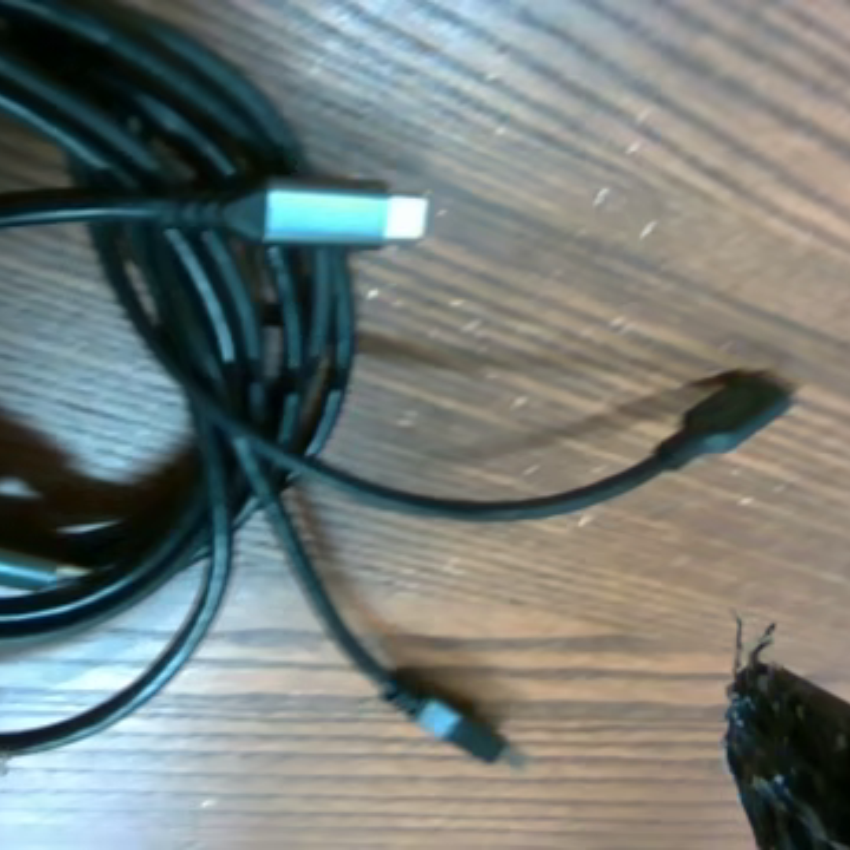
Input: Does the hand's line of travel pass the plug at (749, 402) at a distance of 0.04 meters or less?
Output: No.
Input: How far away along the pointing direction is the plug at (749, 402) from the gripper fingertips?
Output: 86 millimeters.
